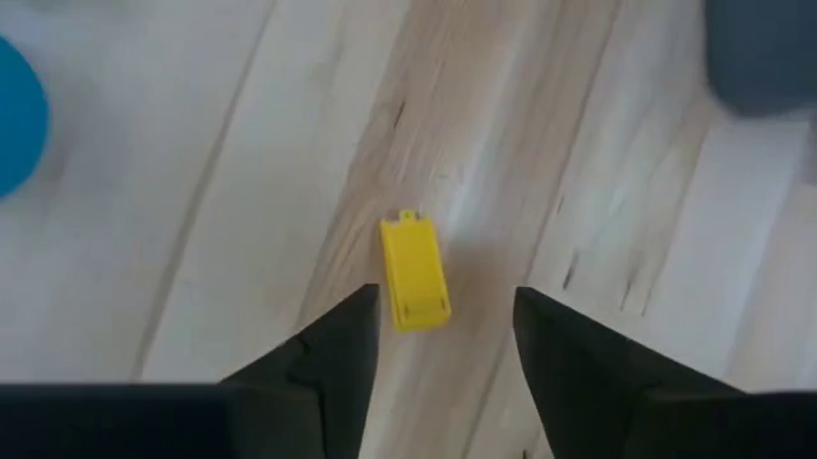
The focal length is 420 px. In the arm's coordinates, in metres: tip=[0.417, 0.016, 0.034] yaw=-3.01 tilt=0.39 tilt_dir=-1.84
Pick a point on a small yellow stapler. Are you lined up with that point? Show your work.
Small yellow stapler: pixel (414, 270)
Spot straight below the gripper: (429, 289)
Error right in the picture: about -0.004 m
Error up in the picture: about 0.006 m
Picture right, in the arm's axes = (cos(yaw), sin(yaw)) = (cos(-3.01), sin(-3.01)) = (-0.991, -0.131)
Picture up, in the arm's axes = (-sin(yaw), cos(yaw)) = (0.131, -0.991)
Move = error right * picture right + error up * picture up = -0.004 * (-0.991, -0.131) + 0.006 * (0.131, -0.991) = (0.005, -0.005) m
Target = tip + move = (0.417, 0.016) + (0.005, -0.005) = (0.422, 0.011) m
Distance to move = sqrt(0.005^2 + (-0.005)^2) = 0.007 m
Lined up (within 0.02 m)? 0.007 < 0.02, so yes
